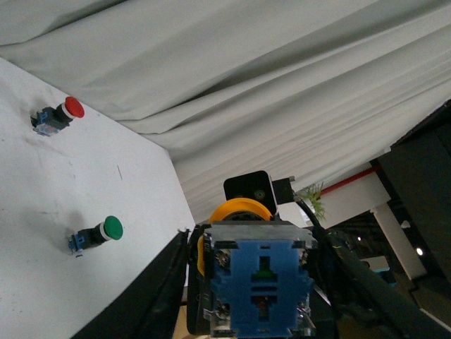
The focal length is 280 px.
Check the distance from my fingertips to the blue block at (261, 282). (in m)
0.019 metres
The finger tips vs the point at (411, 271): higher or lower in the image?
higher
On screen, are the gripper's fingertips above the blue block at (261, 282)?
yes
